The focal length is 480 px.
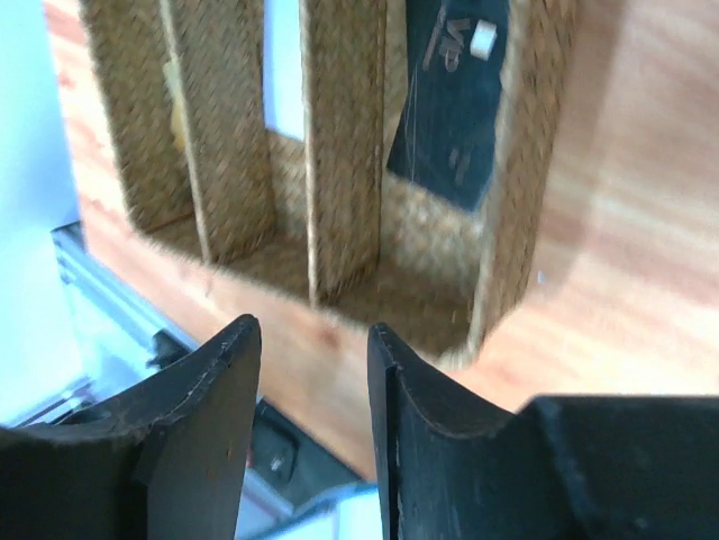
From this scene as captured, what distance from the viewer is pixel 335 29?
19.7 centimetres

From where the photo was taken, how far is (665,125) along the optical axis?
0.185 metres

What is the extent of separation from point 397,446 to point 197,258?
0.809ft

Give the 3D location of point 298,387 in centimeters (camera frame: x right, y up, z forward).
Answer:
(-5.1, -9.7, 39.8)

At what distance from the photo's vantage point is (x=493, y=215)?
6.78 inches

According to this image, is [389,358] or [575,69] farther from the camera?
[575,69]

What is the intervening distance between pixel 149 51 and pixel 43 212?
35.3cm

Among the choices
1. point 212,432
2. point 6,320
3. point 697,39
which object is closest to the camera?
point 212,432

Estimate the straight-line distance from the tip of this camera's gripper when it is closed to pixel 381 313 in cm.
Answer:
10.1

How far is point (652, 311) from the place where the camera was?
21.5 cm

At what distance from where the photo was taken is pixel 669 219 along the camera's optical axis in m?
0.197

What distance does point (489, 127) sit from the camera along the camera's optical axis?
8.70 inches

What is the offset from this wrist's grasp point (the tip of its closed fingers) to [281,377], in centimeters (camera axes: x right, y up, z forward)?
(-5.2, -7.4, 25.8)

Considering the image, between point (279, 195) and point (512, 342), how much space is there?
0.550ft

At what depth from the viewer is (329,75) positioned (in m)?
0.203

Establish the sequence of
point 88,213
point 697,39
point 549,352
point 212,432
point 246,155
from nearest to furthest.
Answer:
point 212,432 < point 697,39 < point 549,352 < point 246,155 < point 88,213

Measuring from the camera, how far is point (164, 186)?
13.26 inches

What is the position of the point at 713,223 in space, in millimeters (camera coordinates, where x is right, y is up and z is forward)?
(134, 18, 189)

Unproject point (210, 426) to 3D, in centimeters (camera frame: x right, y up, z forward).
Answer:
(-2.8, -3.0, 9.0)

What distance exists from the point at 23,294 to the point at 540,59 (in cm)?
64.5

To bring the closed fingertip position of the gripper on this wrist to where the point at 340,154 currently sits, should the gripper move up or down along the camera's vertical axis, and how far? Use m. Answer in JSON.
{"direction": "up", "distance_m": 0.071}

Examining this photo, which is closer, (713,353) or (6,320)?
(713,353)

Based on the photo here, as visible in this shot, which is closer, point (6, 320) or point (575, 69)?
point (575, 69)

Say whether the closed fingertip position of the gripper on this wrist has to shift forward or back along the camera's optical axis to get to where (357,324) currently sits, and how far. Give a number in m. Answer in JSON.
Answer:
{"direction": "forward", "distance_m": 0.087}

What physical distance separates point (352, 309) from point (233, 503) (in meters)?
0.143

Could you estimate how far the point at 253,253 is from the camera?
11.97 inches

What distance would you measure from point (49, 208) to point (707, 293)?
626 millimetres
